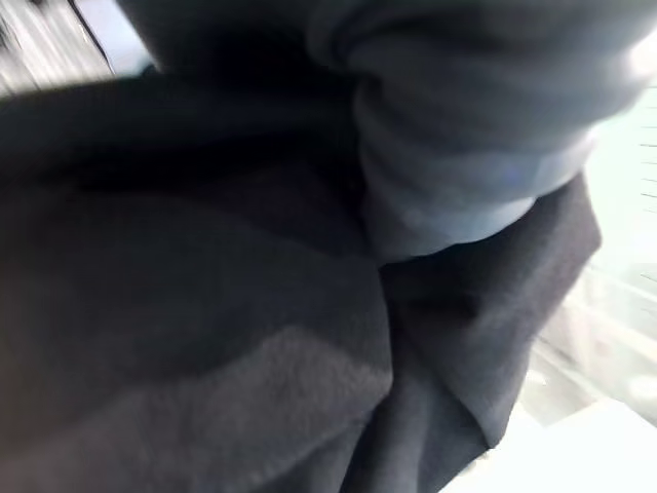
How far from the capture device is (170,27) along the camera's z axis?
8.4 centimetres

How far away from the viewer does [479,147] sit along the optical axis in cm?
7.0

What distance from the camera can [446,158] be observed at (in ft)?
0.24

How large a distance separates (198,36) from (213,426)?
4.32 inches

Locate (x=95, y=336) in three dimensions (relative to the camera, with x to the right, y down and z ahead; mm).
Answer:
(-68, 20, 92)

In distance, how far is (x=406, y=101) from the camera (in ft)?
0.22

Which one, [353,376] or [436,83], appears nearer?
[436,83]

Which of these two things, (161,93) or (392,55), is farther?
(161,93)

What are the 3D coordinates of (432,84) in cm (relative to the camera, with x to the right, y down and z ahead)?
(1.9, -3.5, 6.3)

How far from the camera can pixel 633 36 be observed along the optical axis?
0.05 m

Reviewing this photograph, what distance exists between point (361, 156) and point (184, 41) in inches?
2.23

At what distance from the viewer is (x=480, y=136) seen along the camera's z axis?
0.07 metres

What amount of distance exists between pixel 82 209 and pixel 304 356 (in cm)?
7.9

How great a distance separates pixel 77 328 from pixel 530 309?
0.439 ft

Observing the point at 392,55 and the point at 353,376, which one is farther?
the point at 353,376

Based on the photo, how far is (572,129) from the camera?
2.59 inches

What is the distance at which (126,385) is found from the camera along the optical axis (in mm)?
87

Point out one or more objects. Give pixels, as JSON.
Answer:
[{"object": "garment", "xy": [205, 308]}]
